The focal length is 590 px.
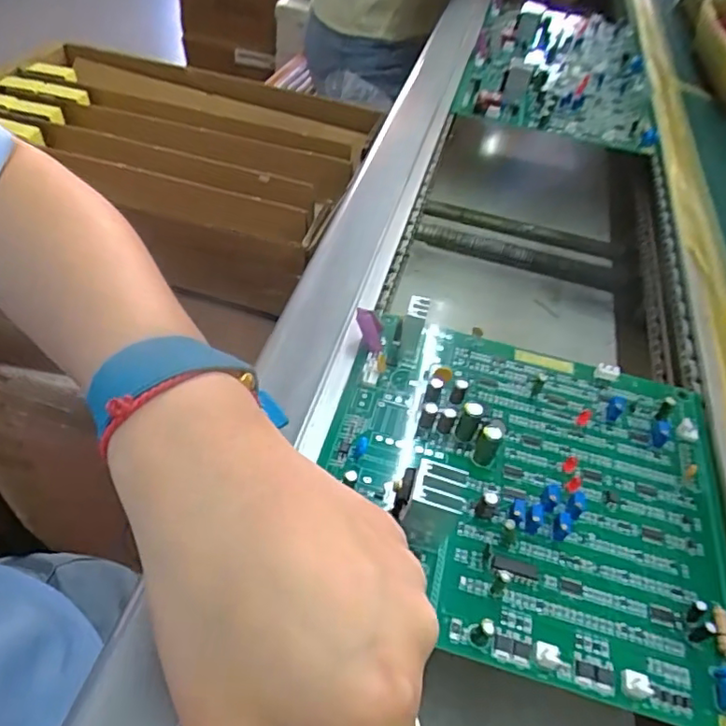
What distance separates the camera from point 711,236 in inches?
16.79

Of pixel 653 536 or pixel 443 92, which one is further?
pixel 443 92

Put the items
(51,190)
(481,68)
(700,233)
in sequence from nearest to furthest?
1. (51,190)
2. (700,233)
3. (481,68)

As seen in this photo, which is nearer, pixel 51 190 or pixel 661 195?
pixel 51 190

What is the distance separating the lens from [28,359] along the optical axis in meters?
0.57

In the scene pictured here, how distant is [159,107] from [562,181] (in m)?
0.48

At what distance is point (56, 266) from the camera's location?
0.732ft

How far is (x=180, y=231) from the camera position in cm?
41.9

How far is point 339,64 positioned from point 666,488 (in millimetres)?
1068

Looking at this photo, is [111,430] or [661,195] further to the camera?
[661,195]

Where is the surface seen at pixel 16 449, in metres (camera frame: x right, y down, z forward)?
(-0.419, 0.105, 0.690)

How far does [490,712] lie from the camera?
310mm

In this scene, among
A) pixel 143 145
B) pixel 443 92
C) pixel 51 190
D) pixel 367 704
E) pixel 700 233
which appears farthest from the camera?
pixel 443 92

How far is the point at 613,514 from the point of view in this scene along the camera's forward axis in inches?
10.97

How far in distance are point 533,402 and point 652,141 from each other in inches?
14.36

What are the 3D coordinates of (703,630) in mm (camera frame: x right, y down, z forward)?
(133, 105, 236)

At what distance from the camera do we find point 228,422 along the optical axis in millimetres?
167

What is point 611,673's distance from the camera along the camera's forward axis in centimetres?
22.9

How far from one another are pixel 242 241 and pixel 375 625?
1.044 ft

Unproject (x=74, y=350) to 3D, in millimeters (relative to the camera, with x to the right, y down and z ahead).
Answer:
(-122, -5, 242)

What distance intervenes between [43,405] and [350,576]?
0.57 m

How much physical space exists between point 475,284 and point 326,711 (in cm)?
47.1

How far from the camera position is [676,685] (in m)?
0.23
